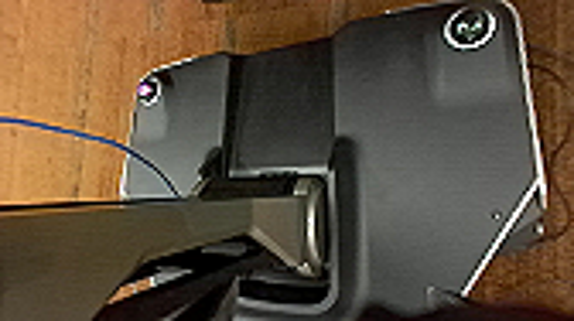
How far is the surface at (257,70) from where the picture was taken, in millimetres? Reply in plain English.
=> In this image, the depth of the surface at (257,70) is roughly 567 millimetres.
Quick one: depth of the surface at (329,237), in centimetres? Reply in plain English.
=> The surface at (329,237) has a depth from the camera of 38.1 centimetres.
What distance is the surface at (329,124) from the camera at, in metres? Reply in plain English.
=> The depth of the surface at (329,124) is 0.471 metres.
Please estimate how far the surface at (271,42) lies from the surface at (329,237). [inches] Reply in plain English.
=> In the real scene, the surface at (271,42) and the surface at (329,237) are separated by 23.6 inches, point to point.
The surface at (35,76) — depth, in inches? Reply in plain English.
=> Seen from the camera, the surface at (35,76) lies at a depth of 50.0 inches.
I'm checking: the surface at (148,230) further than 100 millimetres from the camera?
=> yep
